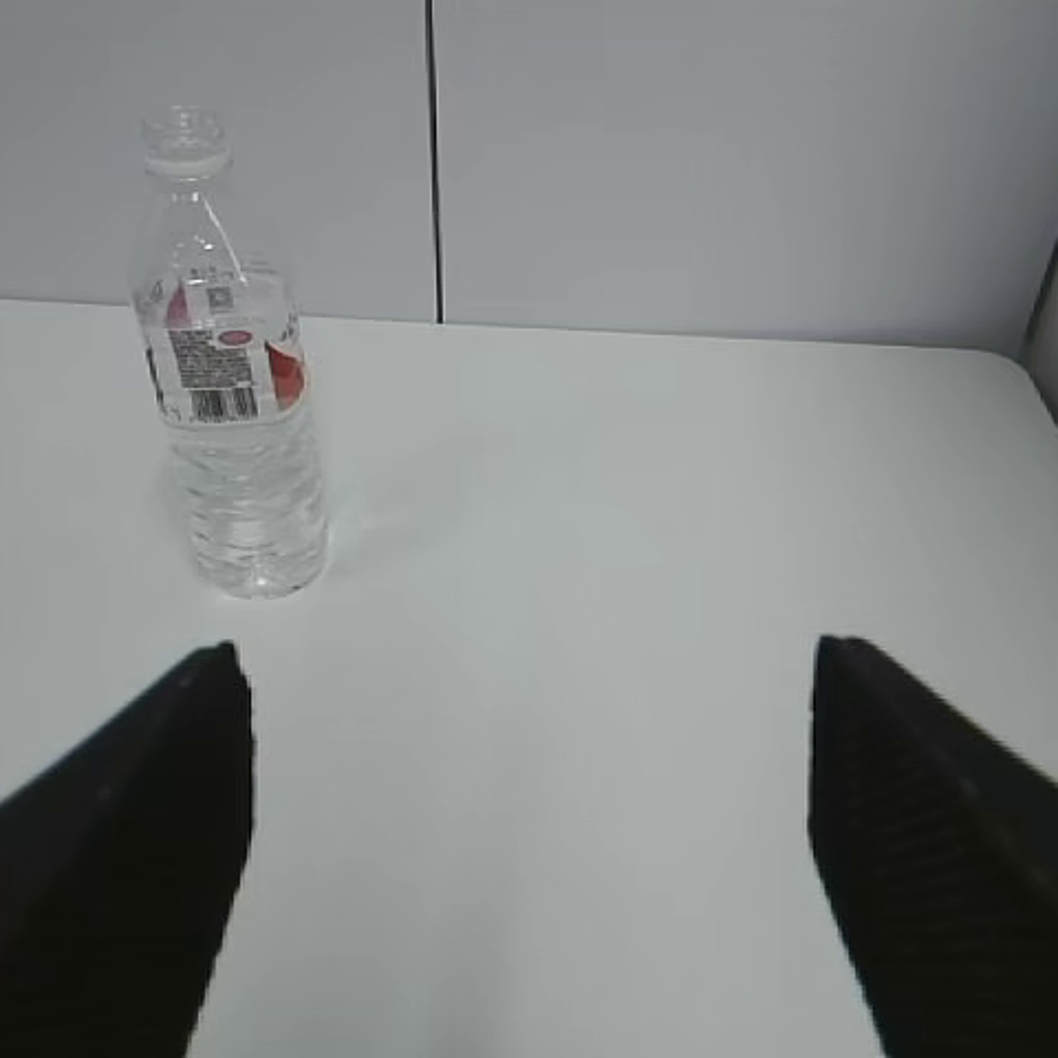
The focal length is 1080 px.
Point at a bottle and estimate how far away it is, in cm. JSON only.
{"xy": [212, 303], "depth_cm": 43.1}
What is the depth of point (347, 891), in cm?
39.5
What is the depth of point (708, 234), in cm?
68.8
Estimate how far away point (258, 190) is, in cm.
68.0
